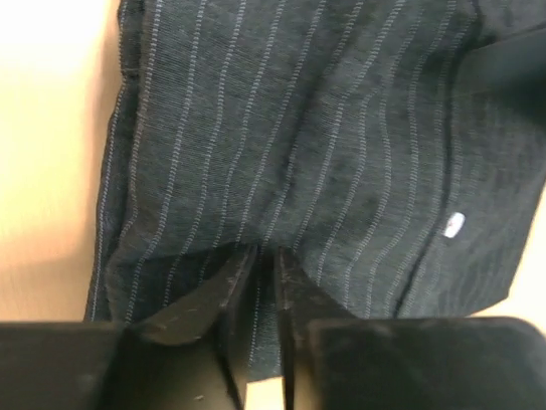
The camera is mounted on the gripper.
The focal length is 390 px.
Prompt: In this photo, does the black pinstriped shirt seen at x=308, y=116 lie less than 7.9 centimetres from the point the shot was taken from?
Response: no

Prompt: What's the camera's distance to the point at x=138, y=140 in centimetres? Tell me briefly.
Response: Close to 11.7 centimetres.

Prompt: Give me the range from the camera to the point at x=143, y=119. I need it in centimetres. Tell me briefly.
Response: Somewhere near 11.6 centimetres.

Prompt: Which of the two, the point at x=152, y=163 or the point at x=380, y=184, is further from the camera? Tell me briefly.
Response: That would be the point at x=380, y=184.

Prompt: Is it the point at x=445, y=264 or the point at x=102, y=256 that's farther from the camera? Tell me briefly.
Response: Farther: the point at x=445, y=264

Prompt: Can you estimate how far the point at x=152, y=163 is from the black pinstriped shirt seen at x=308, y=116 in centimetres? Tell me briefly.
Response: I get 5.7 centimetres.

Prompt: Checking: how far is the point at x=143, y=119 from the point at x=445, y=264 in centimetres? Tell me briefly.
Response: Close to 16.5 centimetres.

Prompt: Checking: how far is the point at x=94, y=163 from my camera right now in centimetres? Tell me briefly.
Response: Maybe 12.4 centimetres.

